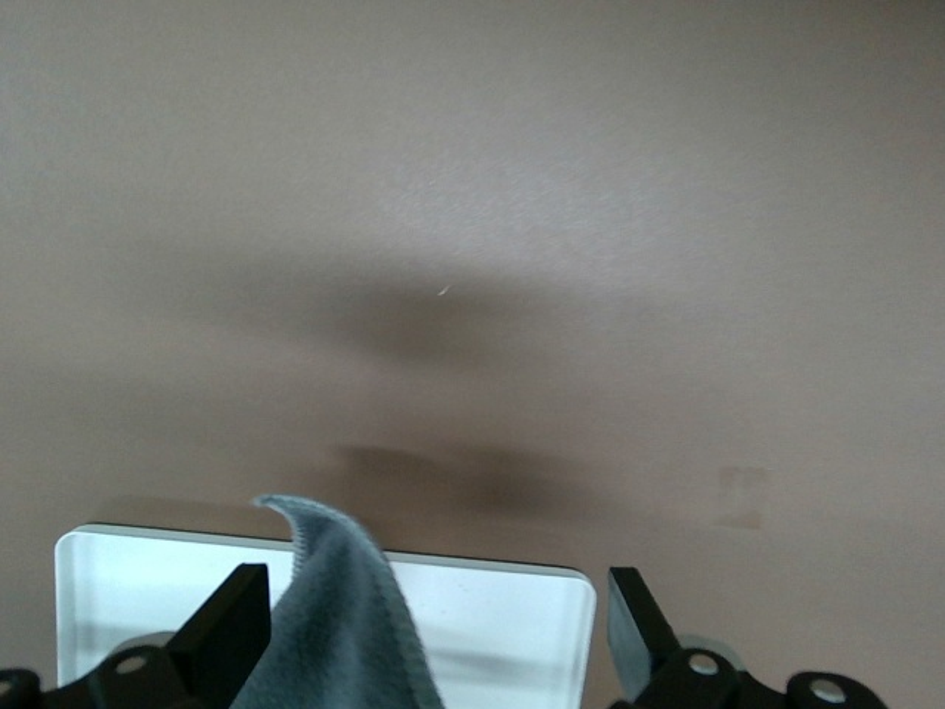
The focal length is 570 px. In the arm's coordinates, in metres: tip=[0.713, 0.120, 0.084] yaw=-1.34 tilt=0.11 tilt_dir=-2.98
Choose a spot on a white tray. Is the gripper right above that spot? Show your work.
White tray: at (504, 628)
Where the gripper would land: (455, 462)
Offset right in the image ≈ 0.021 m
Offset up in the image ≈ -0.080 m
Image right, in the arm's axes = (cos(yaw), sin(yaw)) = (cos(-1.34), sin(-1.34)) = (0.229, -0.973)
Image up, in the arm's axes = (-sin(yaw), cos(yaw)) = (0.973, 0.229)
Move = offset right × image right + offset up × image up = 0.021 × (0.229, -0.973) + (-0.080) × (0.973, 0.229) = (-0.073, -0.039) m
Goal = tip + move = (0.713, 0.120) + (-0.073, -0.039) = (0.640, 0.081) m
Distance to move = √((-0.073)² + (-0.039)²) = 0.083 m
Lined up (within 0.02 m)? 0.083 ≥ 0.02, so no
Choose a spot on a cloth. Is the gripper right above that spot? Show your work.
Cloth: at (346, 650)
Where the gripper would land: (455, 462)
Offset right in the image ≈ -0.026 m
Offset up in the image ≈ -0.016 m
Image right, in the arm's axes = (cos(yaw), sin(yaw)) = (cos(-1.34), sin(-1.34)) = (0.229, -0.973)
Image up, in the arm's axes = (-sin(yaw), cos(yaw)) = (0.973, 0.229)
Move = offset right × image right + offset up × image up = -0.026 × (0.229, -0.973) + (-0.016) × (0.973, 0.229) = (-0.022, 0.022) m
Goal = tip + move = (0.713, 0.120) + (-0.022, 0.022) = (0.691, 0.142) m
Distance to move = √((-0.022)² + 0.022²) = 0.031 m
Lined up (within 0.02 m)? 0.031 ≥ 0.02, so no
